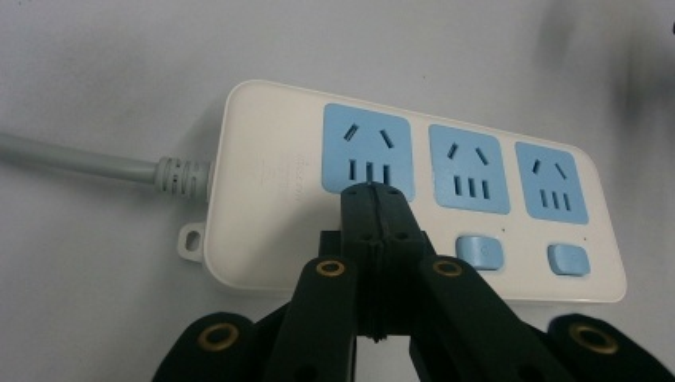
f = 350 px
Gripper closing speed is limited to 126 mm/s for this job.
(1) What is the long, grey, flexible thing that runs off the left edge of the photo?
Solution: A power cable
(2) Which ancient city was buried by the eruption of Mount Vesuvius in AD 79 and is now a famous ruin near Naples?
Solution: Pompeii
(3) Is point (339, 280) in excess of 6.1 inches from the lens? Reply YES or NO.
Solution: NO.
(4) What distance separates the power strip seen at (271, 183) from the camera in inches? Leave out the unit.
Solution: 4.3
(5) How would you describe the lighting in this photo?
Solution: The lighting is fairly dim and soft, with faint shadows on the pale surface.
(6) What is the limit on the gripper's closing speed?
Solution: 126 mm/s
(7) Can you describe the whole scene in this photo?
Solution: A white power strip with blue socket panels and blue buttons lies on a plain pale surface, with its grey cable running off to the left. A black gripper with brass-coloured rings at its joints reaches in from the bottom, covering part of the strip.
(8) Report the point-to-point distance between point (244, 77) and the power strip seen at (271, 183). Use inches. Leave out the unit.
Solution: 2.7
